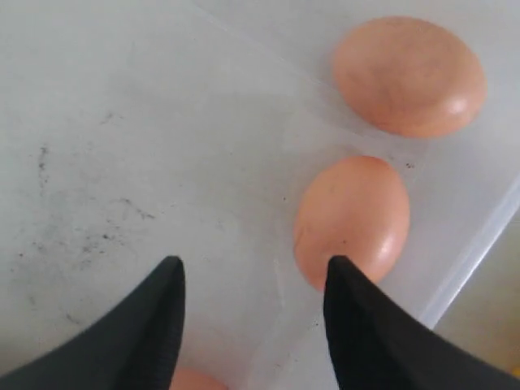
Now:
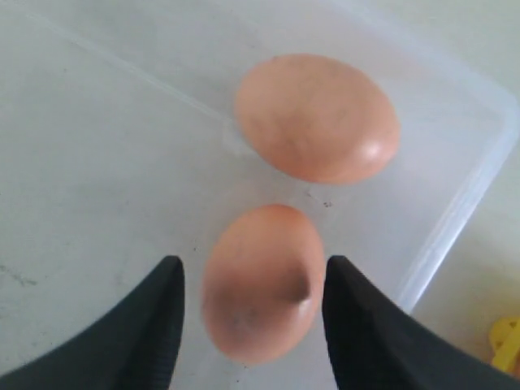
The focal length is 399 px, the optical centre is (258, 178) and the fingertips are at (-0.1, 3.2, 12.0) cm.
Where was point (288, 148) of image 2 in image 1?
[380, 97]
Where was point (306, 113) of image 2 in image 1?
[400, 64]
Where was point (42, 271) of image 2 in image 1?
[159, 208]
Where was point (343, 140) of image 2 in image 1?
[433, 91]
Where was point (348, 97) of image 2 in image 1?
[439, 52]
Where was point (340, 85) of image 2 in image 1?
[432, 42]
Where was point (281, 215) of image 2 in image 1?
[368, 166]
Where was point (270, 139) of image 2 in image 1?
[365, 89]
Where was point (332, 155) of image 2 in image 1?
[422, 105]
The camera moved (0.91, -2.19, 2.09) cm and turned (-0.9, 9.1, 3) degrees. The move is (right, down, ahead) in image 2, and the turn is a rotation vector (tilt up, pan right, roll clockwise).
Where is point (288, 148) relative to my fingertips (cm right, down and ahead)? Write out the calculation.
In image 1: (380, 97)
Lens distortion: small
Corrected for the turn = (380, 97) rotated by (0.9, -9.1, -3) degrees = (309, 89)
Parallax in y = 89 - 148 = -59 px
Pixels from centre = 89 - 178 = -89 px
Depth = (focal length * move down - pixels from centre * move ahead) / parallax = (399 * (-2.19) - (-89) * 2.09) / (-59) = (-873.81 - (-186.01)) / (-59) = -687.8 / (-59) = 11.7 cm
Right of the camera = (x - centre x) * depth / focal length = (288 - 258) * 11.7 / 399 = 0.9 cm
Down from the camera = (y - centre y) * depth / focal length = (148 - 178) * 11.7 / 399 = -0.9 cm
From the fingertips = (right, down, depth) - fingertips = (0.9, -0.9, 11.7) - (-0.1, 3.2, 12.0) = (1.0, -4.1, -0.3) cm
Between the fingers? no
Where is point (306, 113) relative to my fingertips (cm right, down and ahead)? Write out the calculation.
In image 1: (400, 64)
Lens distortion: small
Corrected for the turn = (400, 64) rotated by (0.9, -9.1, -3) degrees = (326, 57)
Parallax in y = 57 - 113 = -56 px
Pixels from centre = 57 - 178 = -121 px
Depth = (focal length * move down - pixels from centre * move ahead) / parallax = (399 * (-2.19) - (-121) * 2.09) / (-56) = (-873.81 - (-252.89)) / (-56) = -620.92 / (-56) = 11.1 cm
Right of the camera = (x - centre x) * depth / focal length = (306 - 258) * 11.1 / 399 = 1.3 cm
Down from the camera = (y - centre y) * depth / focal length = (113 - 178) * 11.1 / 399 = -1.8 cm
From the fingertips = (right, down, depth) - fingertips = (1.3, -1.8, 11.1) - (-0.1, 3.2, 12.0) = (1.4, -5.0, -0.9) cm
Between the fingers? no
